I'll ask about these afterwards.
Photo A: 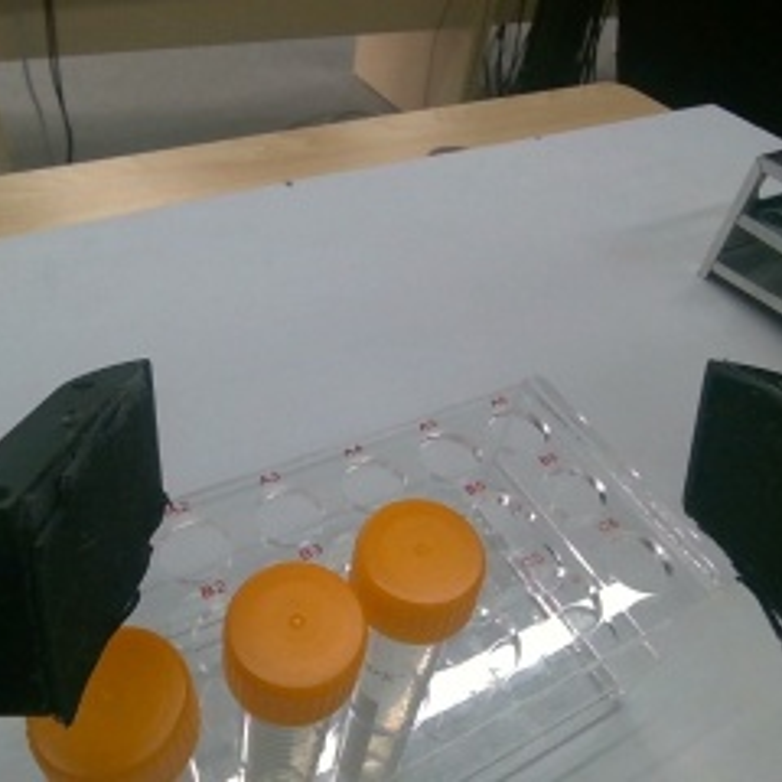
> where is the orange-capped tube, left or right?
left
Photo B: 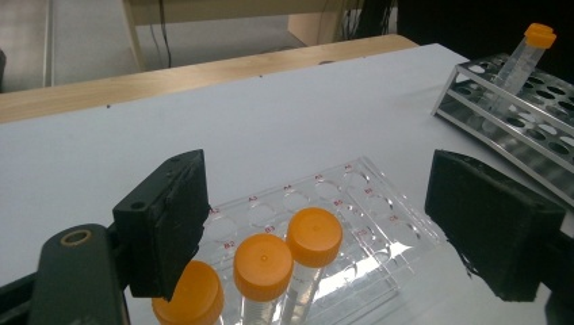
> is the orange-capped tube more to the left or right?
left
